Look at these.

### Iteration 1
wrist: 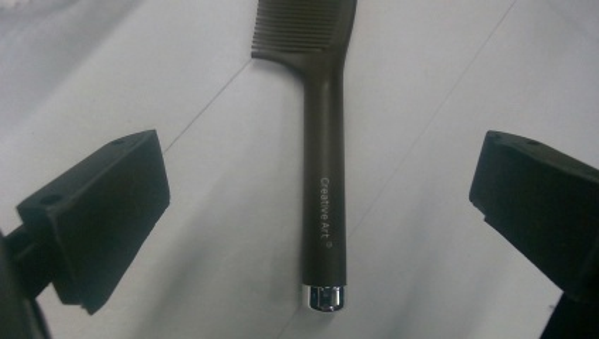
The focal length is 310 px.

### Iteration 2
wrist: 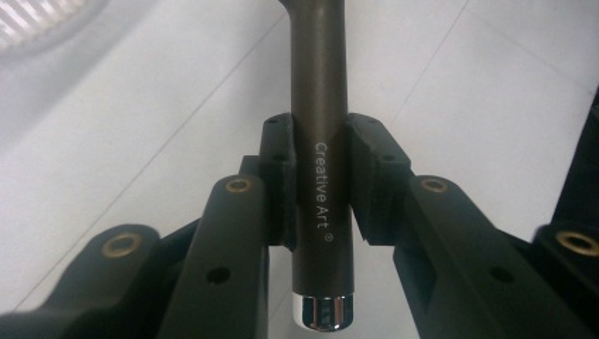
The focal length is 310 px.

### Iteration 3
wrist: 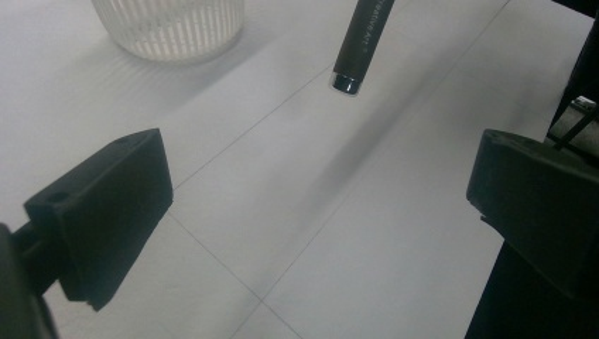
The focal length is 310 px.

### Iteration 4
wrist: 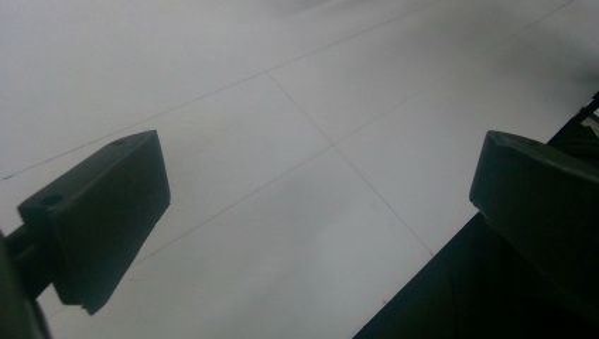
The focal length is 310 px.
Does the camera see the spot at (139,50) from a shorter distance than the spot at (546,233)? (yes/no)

no

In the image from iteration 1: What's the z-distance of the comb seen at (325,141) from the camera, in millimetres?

roughly 136 millimetres

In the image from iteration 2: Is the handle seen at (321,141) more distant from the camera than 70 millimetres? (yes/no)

yes

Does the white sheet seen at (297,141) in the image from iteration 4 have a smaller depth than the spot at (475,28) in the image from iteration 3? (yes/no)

yes

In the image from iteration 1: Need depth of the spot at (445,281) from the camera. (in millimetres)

roughly 152 millimetres

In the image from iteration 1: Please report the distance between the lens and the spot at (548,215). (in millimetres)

roughly 70 millimetres

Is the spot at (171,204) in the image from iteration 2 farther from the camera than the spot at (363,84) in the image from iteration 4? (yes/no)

no

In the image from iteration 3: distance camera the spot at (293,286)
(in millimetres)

roughly 187 millimetres

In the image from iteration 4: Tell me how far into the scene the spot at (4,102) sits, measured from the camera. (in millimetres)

roughly 216 millimetres

